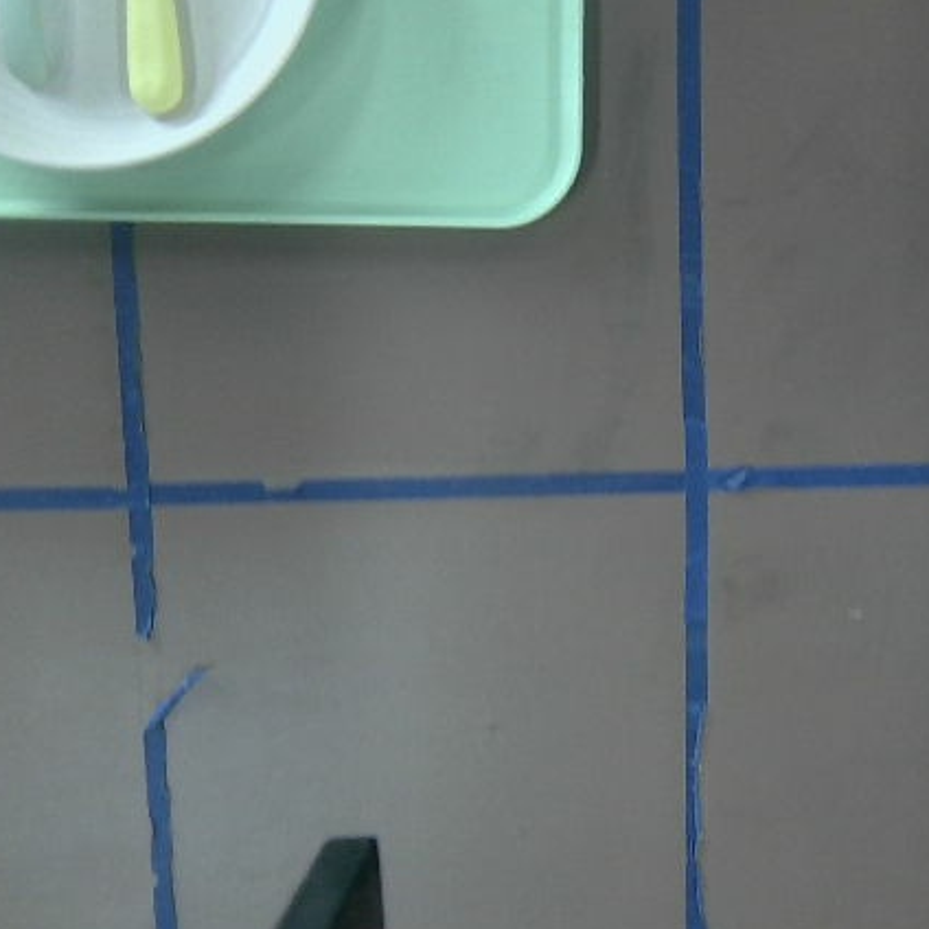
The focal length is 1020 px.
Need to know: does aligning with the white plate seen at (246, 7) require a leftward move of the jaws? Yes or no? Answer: yes
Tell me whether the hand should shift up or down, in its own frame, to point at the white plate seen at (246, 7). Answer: The gripper should go up.
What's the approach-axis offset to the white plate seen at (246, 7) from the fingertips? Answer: About 27.8 cm, forward only.
